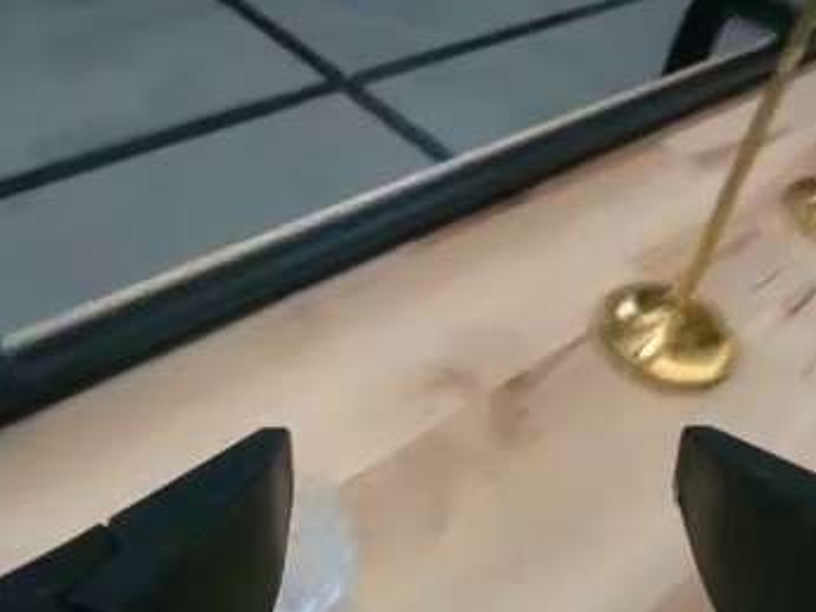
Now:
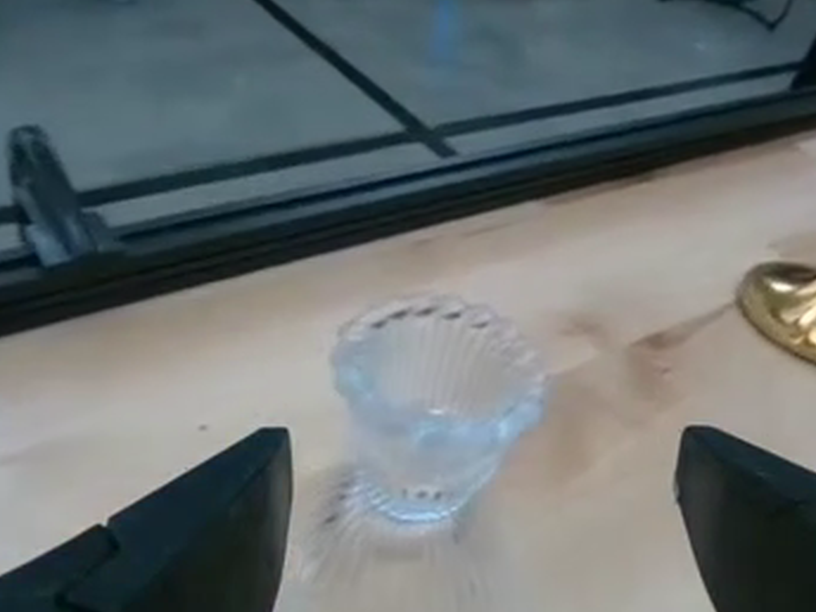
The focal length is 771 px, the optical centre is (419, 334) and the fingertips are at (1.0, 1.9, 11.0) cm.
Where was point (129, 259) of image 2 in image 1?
[30, 377]
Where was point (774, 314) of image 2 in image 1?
[622, 342]
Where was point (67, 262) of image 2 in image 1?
out of view
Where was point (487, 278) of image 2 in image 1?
[365, 336]
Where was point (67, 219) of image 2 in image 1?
out of view
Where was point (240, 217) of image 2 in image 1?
[127, 318]
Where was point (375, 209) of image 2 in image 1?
[259, 284]
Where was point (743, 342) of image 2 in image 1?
[594, 373]
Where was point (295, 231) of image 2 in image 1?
[180, 321]
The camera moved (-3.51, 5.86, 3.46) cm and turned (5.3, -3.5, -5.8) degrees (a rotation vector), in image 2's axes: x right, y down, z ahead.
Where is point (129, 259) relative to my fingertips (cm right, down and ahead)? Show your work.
In image 1: (30, 377)
Lens distortion: small
Corrected for the turn = (30, 377) rotated by (-5.3, 3.5, 5.8) degrees = (79, 410)
Disparity in y = 410 - 259 = 151 px
Pixels from centre = 410 - 334 = 76 px
Depth = (focal length * move down - pixels from centre * move ahead) / disparity = (771 * 5.86 - 76 * 3.46) / 151 = (4518.06 - 262.96) / 151 = 4255.1 / 151 = 28.2 cm
Right of the camera = (x - centre x) * depth / focal length = (129 - 419) * 28.2 / 771 = -10.6 cm
Down from the camera = (y - centre y) * depth / focal length = (259 - 334) * 28.2 / 771 = -2.7 cm
Offset = (right, down, depth) - fingertips = (-10.6, -2.7, 28.2) - (1.0, 1.9, 11.0) = (-11.6, -4.6, 17.2) cm
Would the fingertips close on that exact spot? no
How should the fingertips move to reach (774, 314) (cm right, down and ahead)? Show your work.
In image 1: (622, 342)
Lens distortion: small
Corrected for the turn = (622, 342) rotated by (-5.3, 3.5, 5.8) degrees = (669, 438)
Disparity in y = 438 - 314 = 124 px
Pixels from centre = 438 - 334 = 104 px
Depth = (focal length * move down - pixels from centre * move ahead) / disparity = (771 * 5.86 - 104 * 3.46) / 124 = (4518.06 - 359.84) / 124 = 4158.22 / 124 = 33.5 cm
Right of the camera = (x - centre x) * depth / focal length = (774 - 419) * 33.5 / 771 = 15.4 cm
Down from the camera = (y - centre y) * depth / focal length = (314 - 334) * 33.5 / 771 = -0.9 cm
Offset = (right, down, depth) - fingertips = (15.4, -0.9, 33.5) - (1.0, 1.9, 11.0) = (14.4, -2.8, 22.5) cm
Would the fingertips close on that exact spot? no
